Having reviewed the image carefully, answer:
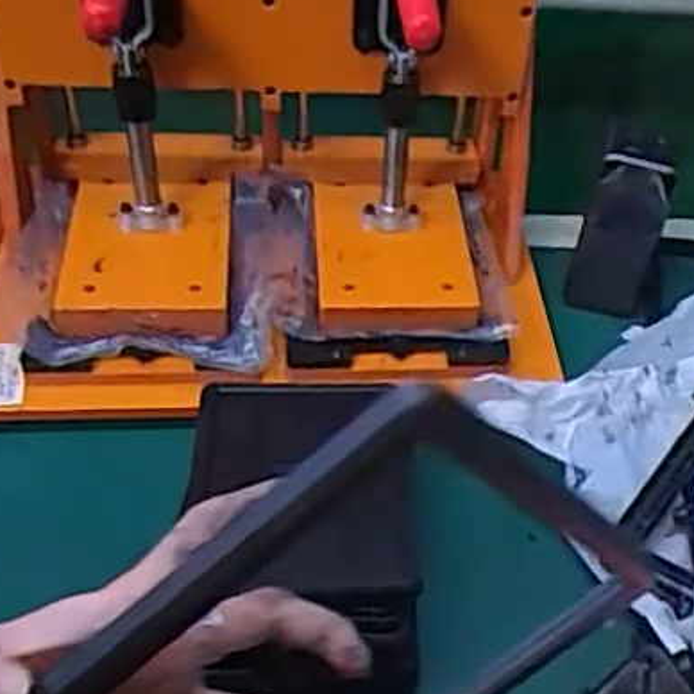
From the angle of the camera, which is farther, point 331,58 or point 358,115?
point 358,115

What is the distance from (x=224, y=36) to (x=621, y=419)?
35.2 cm

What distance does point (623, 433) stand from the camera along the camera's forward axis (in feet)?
2.136

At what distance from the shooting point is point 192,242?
0.702 meters

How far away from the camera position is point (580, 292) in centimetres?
74.9

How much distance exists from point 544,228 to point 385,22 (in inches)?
10.58

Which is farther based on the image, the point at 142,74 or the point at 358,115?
the point at 358,115

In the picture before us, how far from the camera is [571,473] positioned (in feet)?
2.098

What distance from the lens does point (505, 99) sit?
2.279 ft

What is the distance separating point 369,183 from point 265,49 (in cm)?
12.8

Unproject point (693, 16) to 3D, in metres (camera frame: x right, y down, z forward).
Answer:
(0.397, -0.378, 1.167)

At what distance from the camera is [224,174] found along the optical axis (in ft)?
2.536

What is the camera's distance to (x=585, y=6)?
3.918ft

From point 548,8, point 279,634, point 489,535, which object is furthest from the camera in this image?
point 548,8

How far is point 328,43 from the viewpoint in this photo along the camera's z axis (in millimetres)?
670

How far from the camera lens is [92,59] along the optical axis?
0.654 metres

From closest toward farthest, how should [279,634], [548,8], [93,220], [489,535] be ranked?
[279,634]
[489,535]
[93,220]
[548,8]

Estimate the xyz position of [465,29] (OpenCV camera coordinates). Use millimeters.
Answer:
(76, -201, 659)

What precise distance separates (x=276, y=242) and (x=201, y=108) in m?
0.128

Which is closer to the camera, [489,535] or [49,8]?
[489,535]

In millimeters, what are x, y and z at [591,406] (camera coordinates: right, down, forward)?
(158, 39, 654)

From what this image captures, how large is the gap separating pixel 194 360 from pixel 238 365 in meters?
0.028

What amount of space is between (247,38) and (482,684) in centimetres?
49.1
